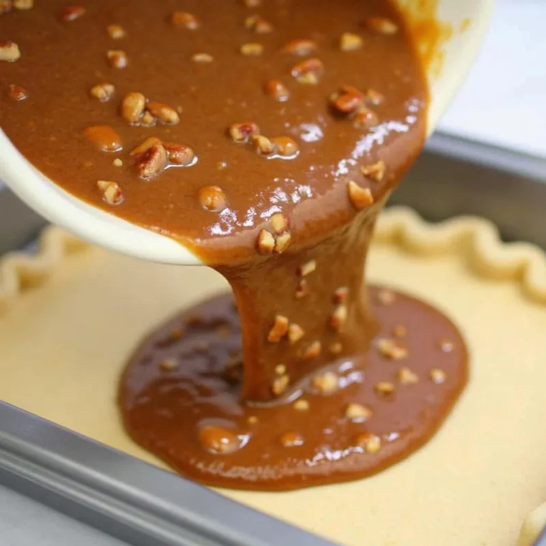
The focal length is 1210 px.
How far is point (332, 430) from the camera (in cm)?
46.3
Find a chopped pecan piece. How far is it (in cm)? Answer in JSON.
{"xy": [150, 159], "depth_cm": 39.8}
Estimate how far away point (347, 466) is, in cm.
45.2
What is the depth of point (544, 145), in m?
0.623
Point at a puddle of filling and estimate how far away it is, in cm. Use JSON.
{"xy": [310, 409], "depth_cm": 47.3}
